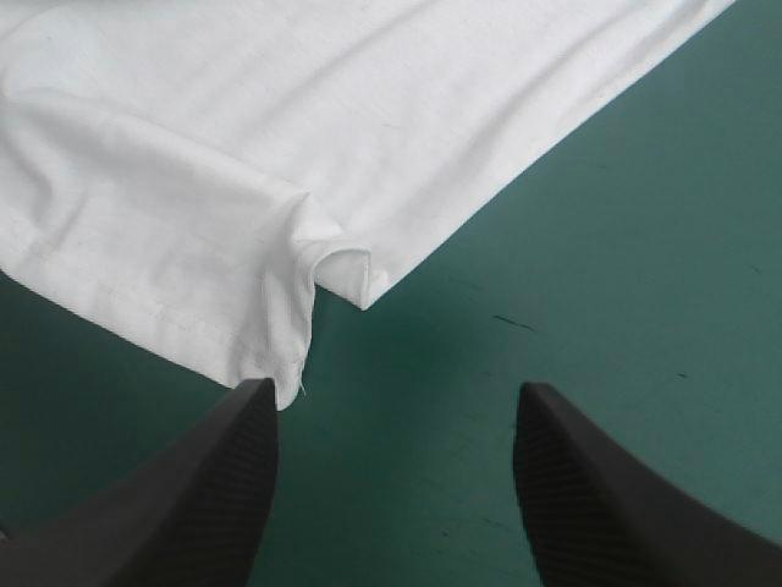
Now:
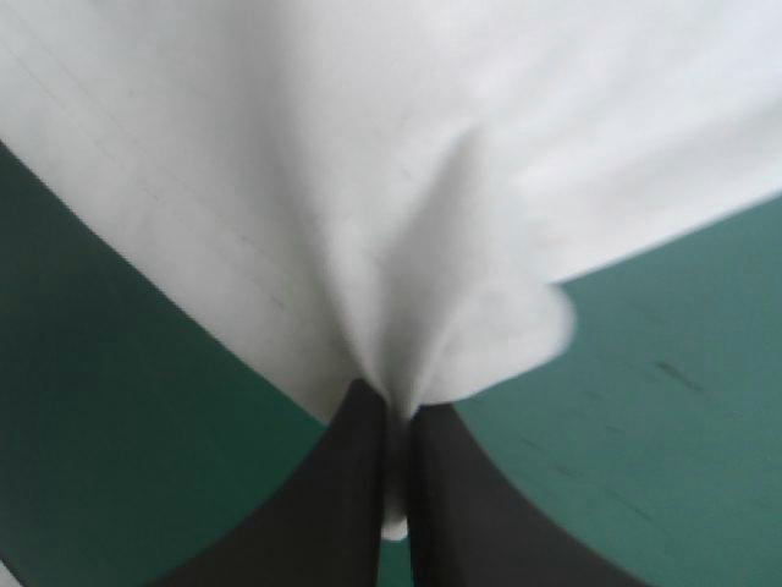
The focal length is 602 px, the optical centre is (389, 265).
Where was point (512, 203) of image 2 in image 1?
[368, 243]
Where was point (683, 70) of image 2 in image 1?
[435, 141]
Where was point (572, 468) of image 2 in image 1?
[484, 427]
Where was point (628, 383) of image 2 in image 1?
[495, 347]
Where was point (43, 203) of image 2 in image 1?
[87, 324]
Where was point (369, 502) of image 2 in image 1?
on the gripper
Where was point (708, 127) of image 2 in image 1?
[464, 168]
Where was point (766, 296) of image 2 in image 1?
[556, 261]
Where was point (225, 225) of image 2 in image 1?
[199, 306]
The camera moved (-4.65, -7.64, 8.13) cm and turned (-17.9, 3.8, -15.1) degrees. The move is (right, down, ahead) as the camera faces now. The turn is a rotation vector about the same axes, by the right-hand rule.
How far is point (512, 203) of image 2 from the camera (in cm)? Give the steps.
In image 1: (368, 243)
Lens distortion: small
Without the rotation = (368, 243) rotated by (17.9, -3.8, 15.1) degrees = (358, 37)
Disparity in y = 37 - 203 = -166 px
Pixels from centre = 37 - 265 = -228 px
Depth = (focal length * move down - pixels from centre * move ahead) / disparity = (602 * (-7.64) - (-228) * 8.13) / (-166) = (-4599.28 - (-1853.64)) / (-166) = -2745.64 / (-166) = 16.5 cm
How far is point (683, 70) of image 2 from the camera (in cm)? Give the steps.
In image 1: (435, 141)
Lens distortion: small
Without the rotation = (435, 141) rotated by (17.9, -3.8, 15.1) degrees = (459, -59)
Disparity in x = 459 - 683 = -224 px
Pixels from centre = 459 - 389 = 70 px
Depth = (focal length * move right - pixels from centre * move ahead) / disparity = (602 * (-4.65) - 70 * 8.13) / (-224) = (-2799.3 - 569.1) / (-224) = -3368.4 / (-224) = 15.0 cm
